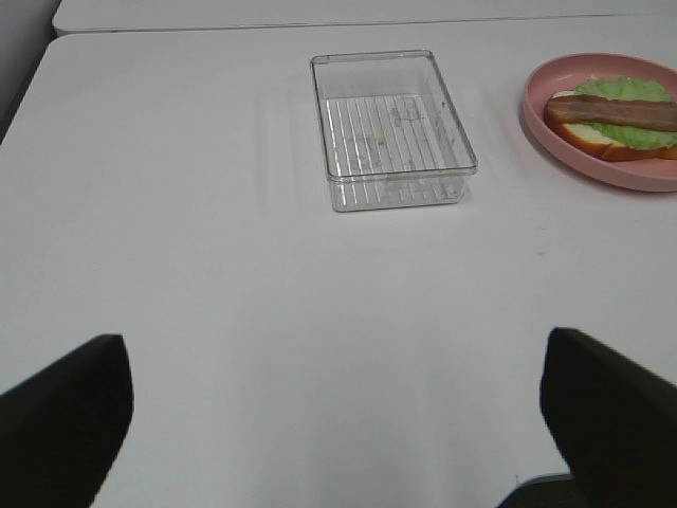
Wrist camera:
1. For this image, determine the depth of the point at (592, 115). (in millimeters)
~530 millimeters
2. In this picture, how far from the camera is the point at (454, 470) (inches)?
~13.2 inches
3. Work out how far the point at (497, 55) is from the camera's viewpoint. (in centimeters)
~65.5 centimeters
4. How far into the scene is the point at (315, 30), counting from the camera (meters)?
~0.691 meters
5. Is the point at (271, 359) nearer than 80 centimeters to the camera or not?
Yes
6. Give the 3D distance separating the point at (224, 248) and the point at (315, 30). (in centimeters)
~37.5 centimeters
